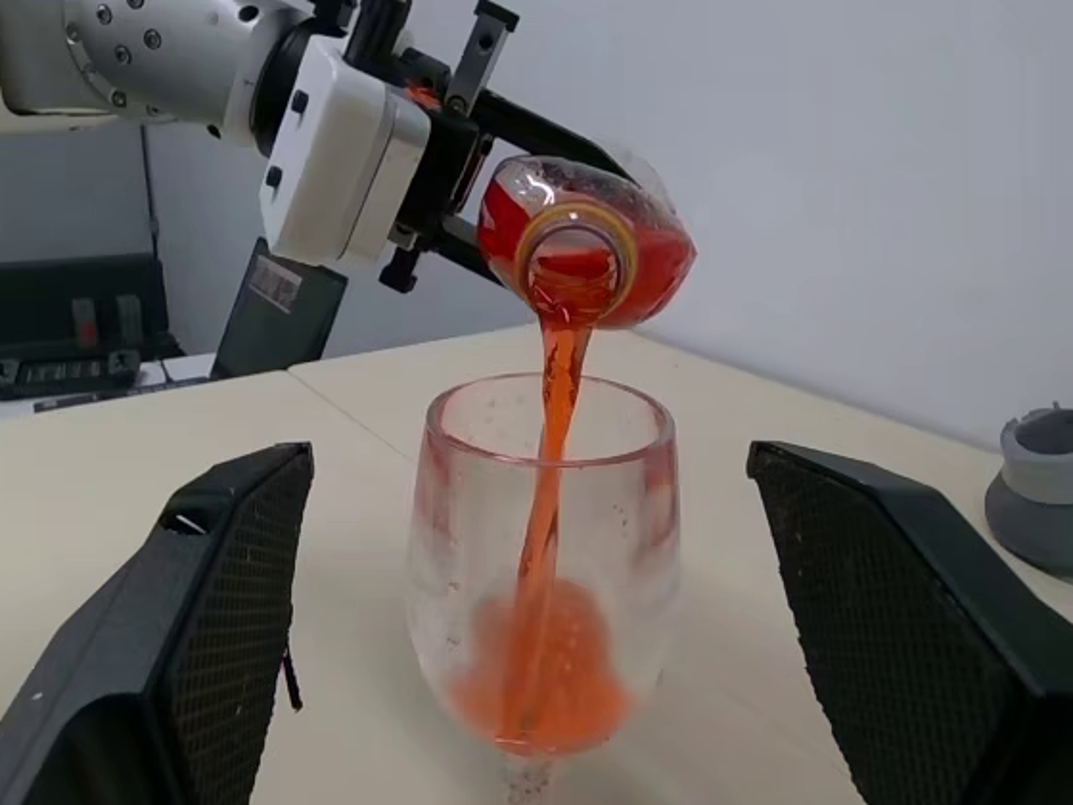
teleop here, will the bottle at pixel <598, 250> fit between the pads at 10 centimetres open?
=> yes
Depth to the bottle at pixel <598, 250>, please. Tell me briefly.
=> That's 19.0 centimetres.
